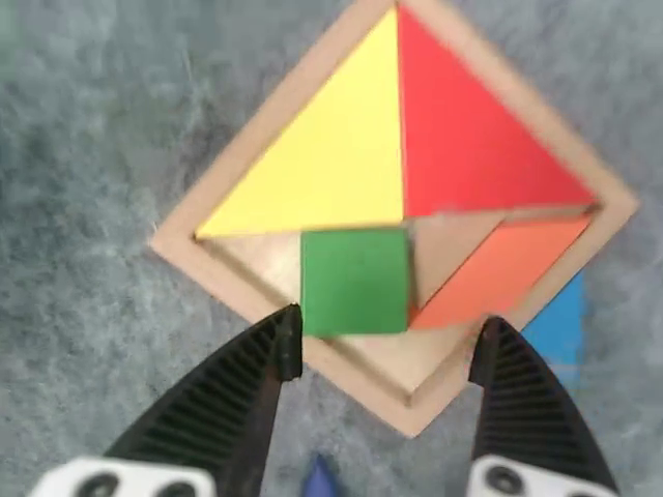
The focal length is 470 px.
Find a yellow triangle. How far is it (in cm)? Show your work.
Position in the image: (329, 173)
Opposite edges: (293, 121), (402, 216)
Span in pixels = sqrt((402 - 293)**2 + (216 - 121)**2) = 145 px
Actual span ~ 5.0 cm
Distance = focal length * actual span / span in pixels = 470 * 5.0 / 145 = 16.2 cm
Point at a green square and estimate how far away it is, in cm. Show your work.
Position in the image: (355, 269)
Opposite edges: (302, 284), (408, 280)
Span in pixels = sqrt((408 - 302)**2 + (284 - 280)**2) = 106 px
Actual span ~ 3.8 cm
Distance = focal length * actual span / span in pixels = 470 * 3.8 / 106 = 16.8 cm
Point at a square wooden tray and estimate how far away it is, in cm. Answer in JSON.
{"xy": [404, 377], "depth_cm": 17.9}
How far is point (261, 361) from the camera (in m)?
0.11
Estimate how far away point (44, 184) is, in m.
0.15
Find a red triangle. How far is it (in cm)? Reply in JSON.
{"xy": [472, 159], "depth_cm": 16.4}
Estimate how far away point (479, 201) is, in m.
0.17
